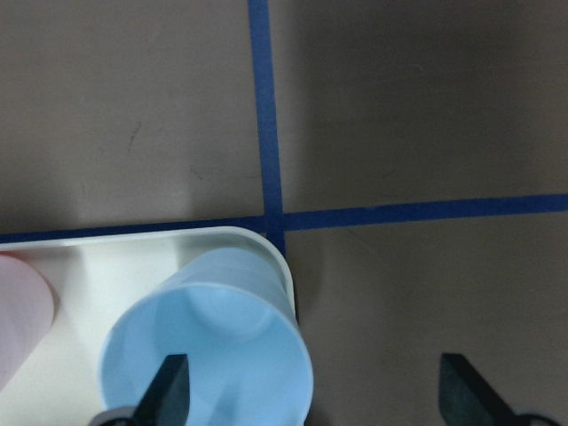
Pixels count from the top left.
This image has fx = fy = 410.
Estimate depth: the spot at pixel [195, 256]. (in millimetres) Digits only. 213
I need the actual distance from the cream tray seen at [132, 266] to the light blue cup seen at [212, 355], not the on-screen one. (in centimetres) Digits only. 6.2
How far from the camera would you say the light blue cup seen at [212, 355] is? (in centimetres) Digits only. 20.1
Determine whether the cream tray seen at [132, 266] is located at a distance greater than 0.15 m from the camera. yes
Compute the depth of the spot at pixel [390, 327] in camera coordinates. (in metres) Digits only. 0.227
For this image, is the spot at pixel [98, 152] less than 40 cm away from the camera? yes
